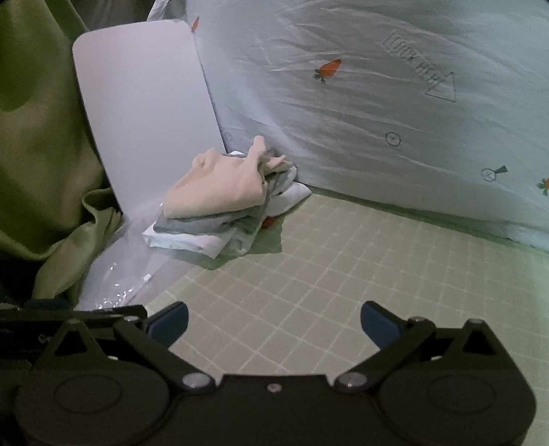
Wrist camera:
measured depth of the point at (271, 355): 337 mm
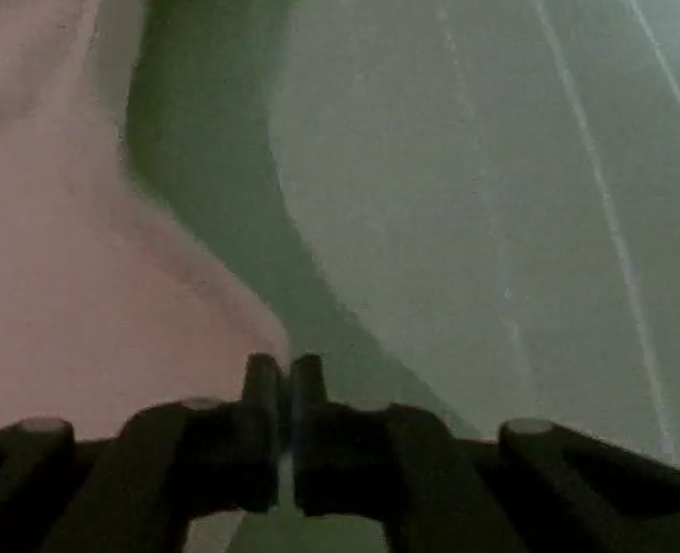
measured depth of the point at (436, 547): 65 mm
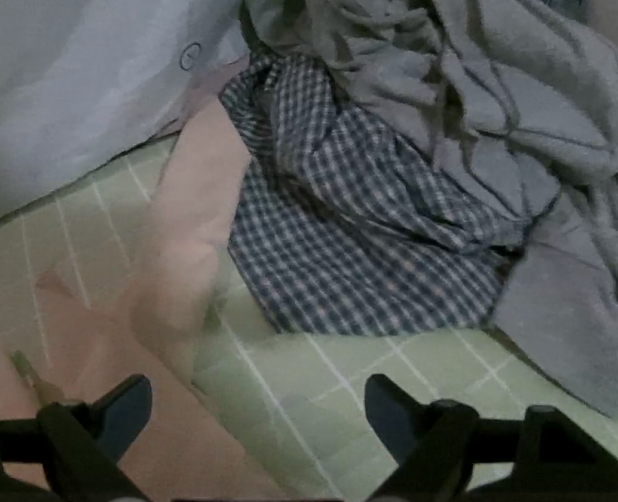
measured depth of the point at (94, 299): 284 mm
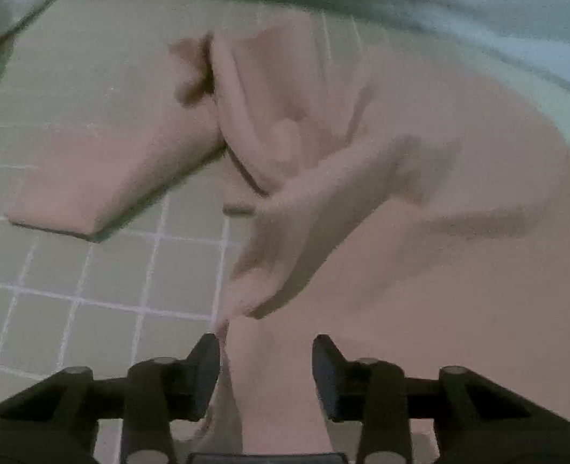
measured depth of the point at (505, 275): 257 mm
